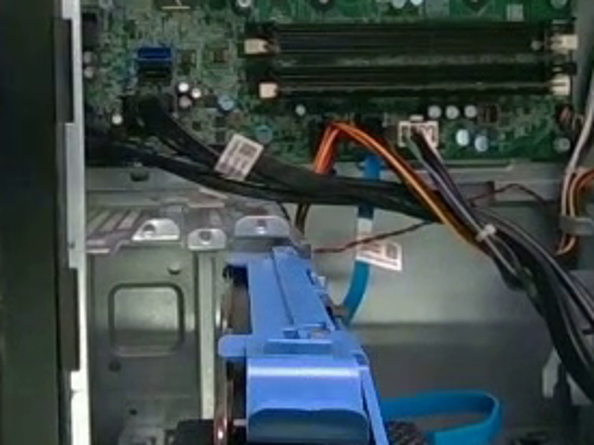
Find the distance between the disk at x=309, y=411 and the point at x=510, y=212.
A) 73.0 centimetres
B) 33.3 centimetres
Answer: B
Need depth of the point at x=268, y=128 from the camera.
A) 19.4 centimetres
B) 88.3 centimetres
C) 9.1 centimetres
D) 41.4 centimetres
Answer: D
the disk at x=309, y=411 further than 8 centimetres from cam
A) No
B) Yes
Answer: B
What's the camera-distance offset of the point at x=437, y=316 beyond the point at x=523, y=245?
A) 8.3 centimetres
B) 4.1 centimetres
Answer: A
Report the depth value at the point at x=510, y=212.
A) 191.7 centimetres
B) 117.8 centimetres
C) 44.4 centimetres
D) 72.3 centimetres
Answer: C
